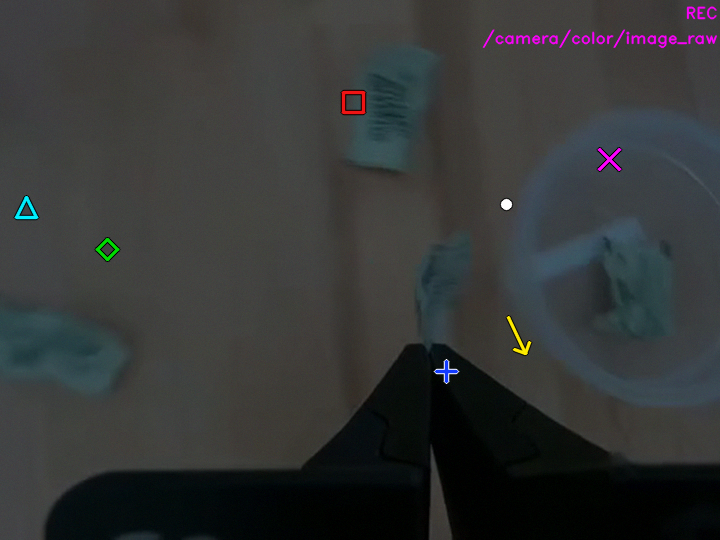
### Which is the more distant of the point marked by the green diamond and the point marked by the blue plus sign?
the point marked by the green diamond

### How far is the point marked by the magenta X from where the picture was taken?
22.7 cm

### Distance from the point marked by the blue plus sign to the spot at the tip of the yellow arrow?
13.5 cm

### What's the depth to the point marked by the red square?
22.2 cm

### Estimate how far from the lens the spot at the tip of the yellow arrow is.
20.9 cm

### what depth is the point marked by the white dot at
22.0 cm

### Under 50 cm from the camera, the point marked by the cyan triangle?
yes

